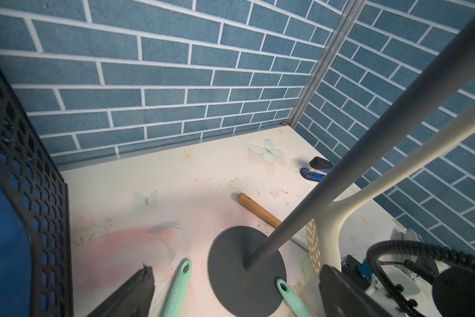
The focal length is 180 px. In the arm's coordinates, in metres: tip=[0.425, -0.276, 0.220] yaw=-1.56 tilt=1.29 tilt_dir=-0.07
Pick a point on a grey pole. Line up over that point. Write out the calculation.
Grey pole: pixel (425, 91)
Spot straight below the gripper: below the picture
Gap right in the picture ≈ 0.079 m
Gap up in the picture ≈ 0.061 m
Picture right, in the arm's axes = (cos(yaw), sin(yaw)) = (cos(-1.56), sin(-1.56)) = (0.011, -1.000)
Picture up, in the arm's axes = (-sin(yaw), cos(yaw)) = (1.000, 0.011)
Move = gap right × picture right + gap up × picture up = 0.079 × (0.011, -1.000) + 0.061 × (1.000, 0.011) = (0.062, -0.078) m
Goal = tip + move = (0.425, -0.276) + (0.062, -0.078) = (0.487, -0.354) m
Length of the move = √(0.062² + (-0.078)²) = 0.100 m
Lined up to begin with (within 0.02 m)? 0.100 ≥ 0.02, so no
